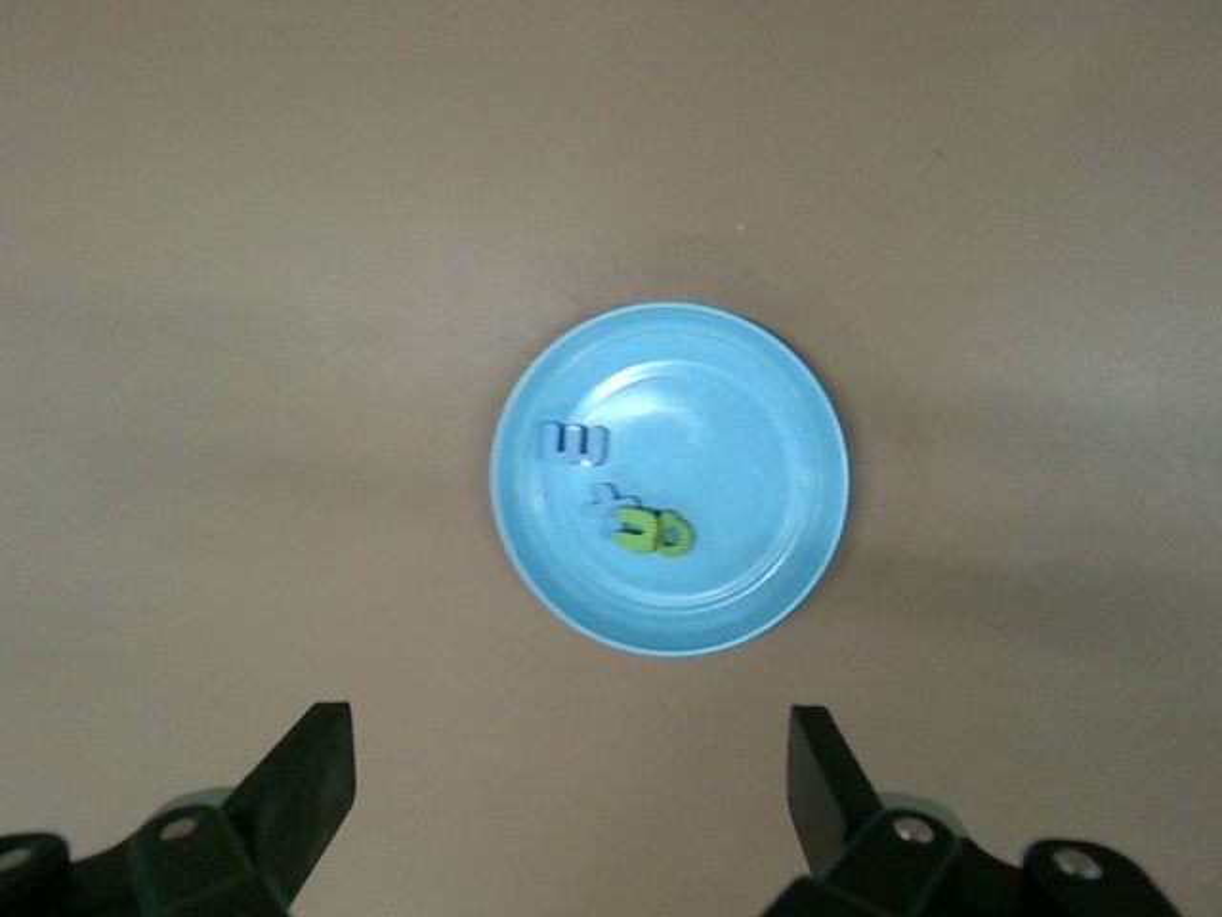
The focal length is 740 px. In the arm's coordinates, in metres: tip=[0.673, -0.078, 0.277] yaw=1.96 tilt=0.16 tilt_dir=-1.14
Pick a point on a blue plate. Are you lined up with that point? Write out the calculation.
Blue plate: pixel (669, 405)
Going straight down, the gripper lands at: (673, 529)
Error right in the image ≈ -0.002 m
Error up in the image ≈ 0.071 m
Image right, in the arm's axes = (cos(yaw), sin(yaw)) = (cos(1.96), sin(1.96)) = (-0.379, 0.925)
Image up, in the arm's axes = (-sin(yaw), cos(yaw)) = (-0.925, -0.379)
Move = error right * image right + error up * image up = -0.002 * (-0.379, 0.925) + 0.071 * (-0.925, -0.379) = (-0.065, -0.029) m
Goal = tip + move = (0.673, -0.078) + (-0.065, -0.029) = (0.608, -0.107) m
Length of the move = sqrt((-0.065)^2 + (-0.029)^2) = 0.071 m
Lined up (within 0.02 m)? 0.071 >= 0.02, so no
